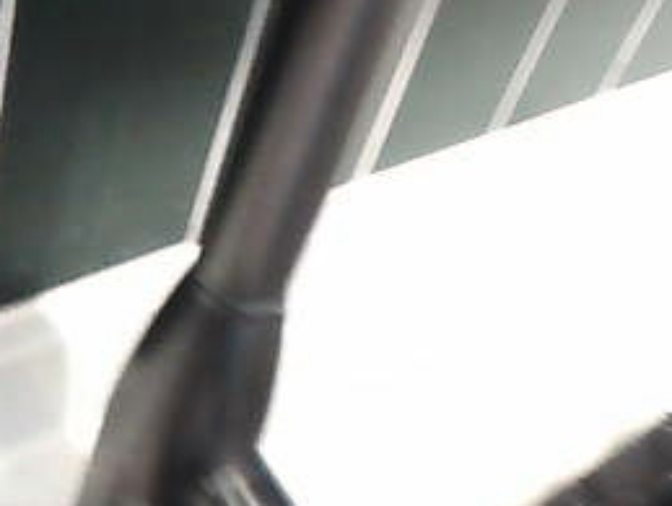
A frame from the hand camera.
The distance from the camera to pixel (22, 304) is 34 centimeters.
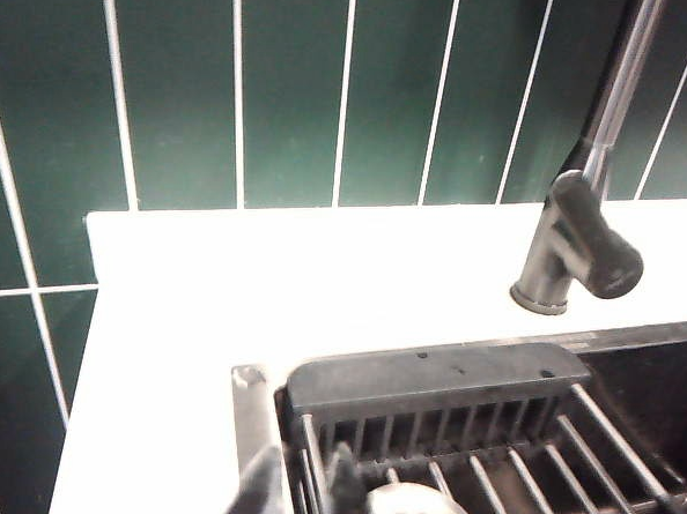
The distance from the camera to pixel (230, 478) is 27 centimeters.
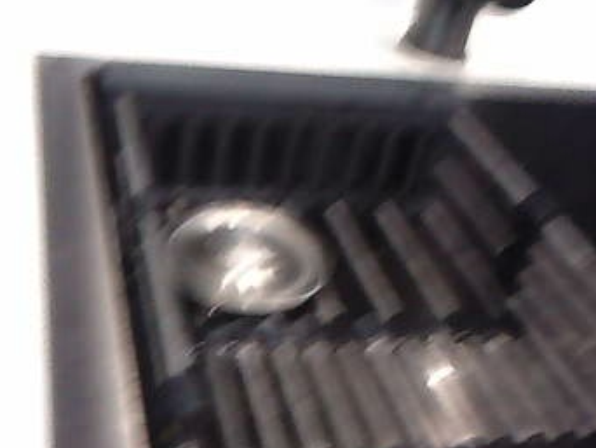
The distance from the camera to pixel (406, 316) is 40 centimeters.
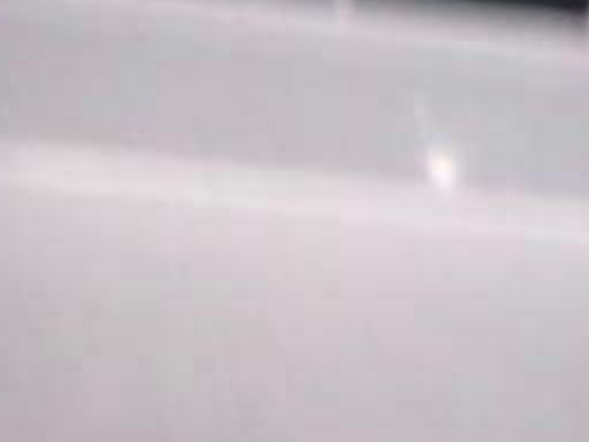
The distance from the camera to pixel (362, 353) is 28 centimeters.
